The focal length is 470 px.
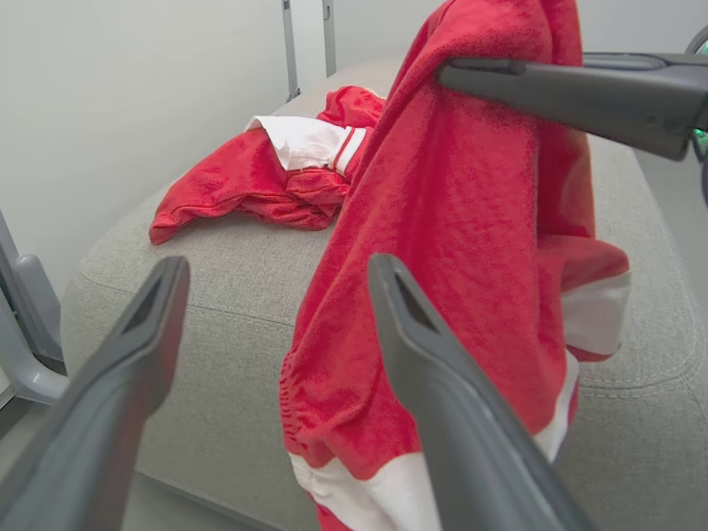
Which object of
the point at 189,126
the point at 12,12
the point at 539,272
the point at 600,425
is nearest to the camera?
the point at 539,272

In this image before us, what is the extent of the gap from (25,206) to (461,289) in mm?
687

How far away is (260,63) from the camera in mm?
1230

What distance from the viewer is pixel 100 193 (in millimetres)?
761

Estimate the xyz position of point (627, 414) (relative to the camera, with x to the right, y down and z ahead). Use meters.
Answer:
(0.157, 0.085, 0.295)

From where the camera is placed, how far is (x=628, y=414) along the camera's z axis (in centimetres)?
29.5

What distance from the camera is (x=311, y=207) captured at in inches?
15.83

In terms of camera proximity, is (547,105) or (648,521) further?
(648,521)

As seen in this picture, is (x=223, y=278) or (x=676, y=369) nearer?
(x=676, y=369)

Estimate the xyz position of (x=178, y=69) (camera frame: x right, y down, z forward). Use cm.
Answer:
(-35.7, -40.3, 90.7)

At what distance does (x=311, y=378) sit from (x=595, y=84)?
14.8 centimetres

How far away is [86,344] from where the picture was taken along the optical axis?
16.40 inches

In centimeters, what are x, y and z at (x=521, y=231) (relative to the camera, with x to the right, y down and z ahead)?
(5.6, -1.2, 16.7)

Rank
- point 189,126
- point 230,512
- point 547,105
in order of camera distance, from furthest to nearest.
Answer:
1. point 189,126
2. point 230,512
3. point 547,105

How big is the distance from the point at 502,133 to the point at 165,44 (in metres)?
0.889

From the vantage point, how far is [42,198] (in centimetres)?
65.0

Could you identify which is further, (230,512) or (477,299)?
(230,512)

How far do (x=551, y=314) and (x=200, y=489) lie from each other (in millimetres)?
409

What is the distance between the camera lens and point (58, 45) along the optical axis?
627 mm

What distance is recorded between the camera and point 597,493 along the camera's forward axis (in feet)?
0.987

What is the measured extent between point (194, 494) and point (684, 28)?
128.7 centimetres

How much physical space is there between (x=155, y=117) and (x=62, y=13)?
0.257 m

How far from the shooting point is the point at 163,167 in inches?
35.71
